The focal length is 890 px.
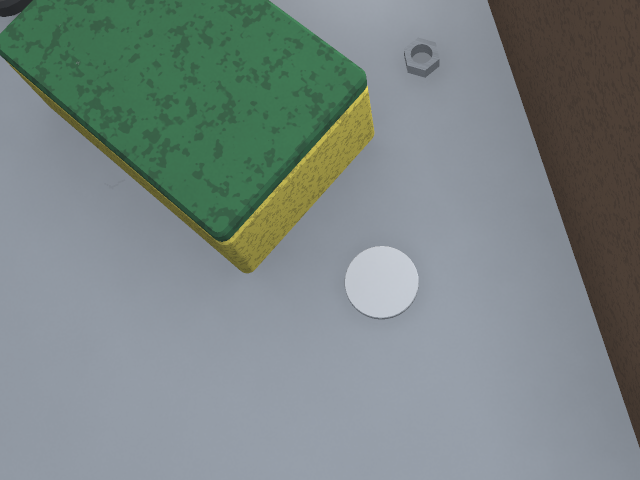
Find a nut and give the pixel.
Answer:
[419,48]

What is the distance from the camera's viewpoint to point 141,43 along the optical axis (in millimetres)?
238

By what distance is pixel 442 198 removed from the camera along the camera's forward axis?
0.257 meters

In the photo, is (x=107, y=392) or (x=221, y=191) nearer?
(x=221, y=191)

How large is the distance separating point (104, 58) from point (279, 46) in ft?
0.155

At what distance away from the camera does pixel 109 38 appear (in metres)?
0.240

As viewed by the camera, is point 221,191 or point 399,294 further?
point 399,294

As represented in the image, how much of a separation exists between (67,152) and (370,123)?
9.5 centimetres

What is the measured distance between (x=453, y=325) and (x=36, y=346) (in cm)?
12.0

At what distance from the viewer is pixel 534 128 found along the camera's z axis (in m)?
0.256

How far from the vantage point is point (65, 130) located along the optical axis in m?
0.278

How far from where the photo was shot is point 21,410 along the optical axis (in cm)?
25.4

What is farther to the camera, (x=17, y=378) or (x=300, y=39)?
(x=17, y=378)

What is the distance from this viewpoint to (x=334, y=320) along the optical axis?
25.1cm

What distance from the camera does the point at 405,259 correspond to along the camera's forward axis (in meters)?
0.251

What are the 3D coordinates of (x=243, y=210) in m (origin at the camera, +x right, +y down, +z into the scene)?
(-0.019, -0.007, 0.222)

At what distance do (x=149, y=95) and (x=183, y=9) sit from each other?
0.085 feet

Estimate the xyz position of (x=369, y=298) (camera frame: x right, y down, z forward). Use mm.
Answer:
(14, 16, 250)
